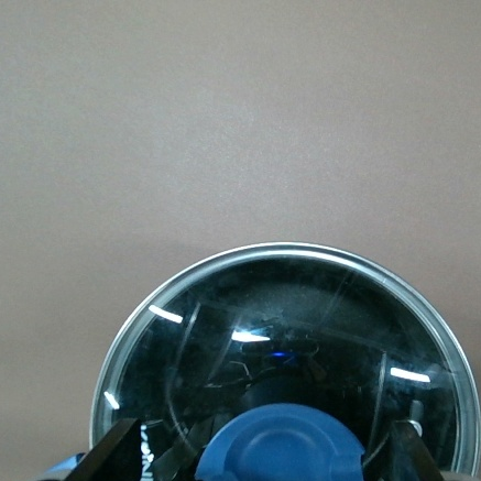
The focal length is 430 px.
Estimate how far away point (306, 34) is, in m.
0.27
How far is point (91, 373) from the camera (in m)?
0.27
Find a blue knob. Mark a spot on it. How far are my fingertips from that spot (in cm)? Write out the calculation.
Where the fingertips would meet: at (267, 430), depth ≈ 16.4 cm
Blue knob: at (282, 468), depth ≈ 14.1 cm
Forward = object depth − fingertip depth = 14.1 − 16.4 = -2.3 cm
Right of the fingertips ≈ 0.6 cm
Down from the fingertips ≈ 0.4 cm
Distance = √(forward² + right² + down²) = √((-2.3)² + 0.6² + 0.4²) = 2.4 cm
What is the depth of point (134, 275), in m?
0.27
